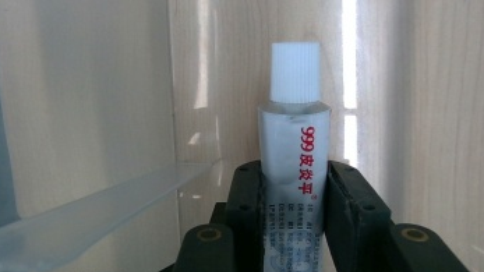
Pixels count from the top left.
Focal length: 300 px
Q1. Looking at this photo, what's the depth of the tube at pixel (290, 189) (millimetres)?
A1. 88mm.

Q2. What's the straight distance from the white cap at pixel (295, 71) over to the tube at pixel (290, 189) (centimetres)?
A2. 3.3cm.

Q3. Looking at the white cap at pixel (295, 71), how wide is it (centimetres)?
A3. 1.4cm.

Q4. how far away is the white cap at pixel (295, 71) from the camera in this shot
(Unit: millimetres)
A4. 82mm.

